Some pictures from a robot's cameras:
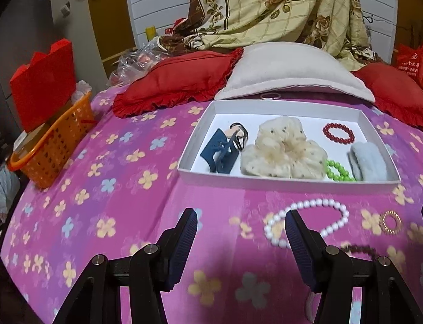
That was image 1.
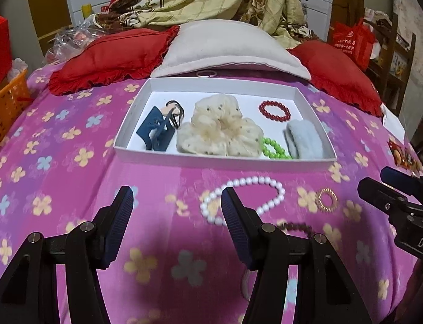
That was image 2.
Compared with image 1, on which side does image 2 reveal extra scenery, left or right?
right
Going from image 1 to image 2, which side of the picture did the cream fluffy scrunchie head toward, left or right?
left
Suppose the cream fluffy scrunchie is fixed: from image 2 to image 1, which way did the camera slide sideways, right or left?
left
